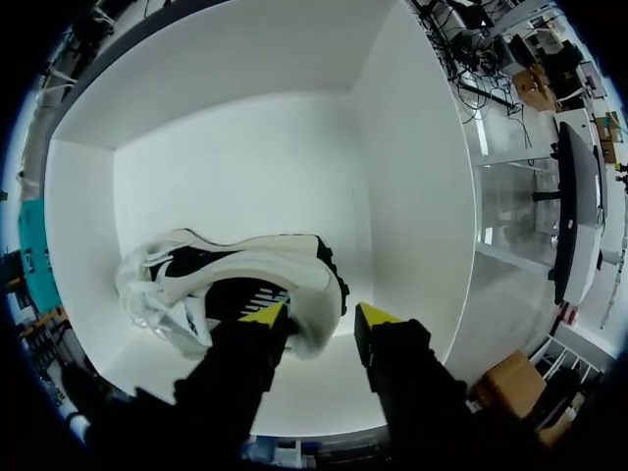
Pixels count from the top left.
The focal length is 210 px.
The estimated depth of the surface at <190, 249> from the camera is 0.174 meters.
The surface at <151, 274> sits 0.147 meters from the camera.
The camera is separated from the surface at <382, 160> by 0.169 meters.
The z-distance from the camera to the surface at <323, 340> is 0.121 meters.
The 3D distance between the surface at <496, 211> and the surface at <382, 160> comes to 1.434 meters.
Along the camera's viewing axis, the surface at <233, 189> is 0.206 meters out.
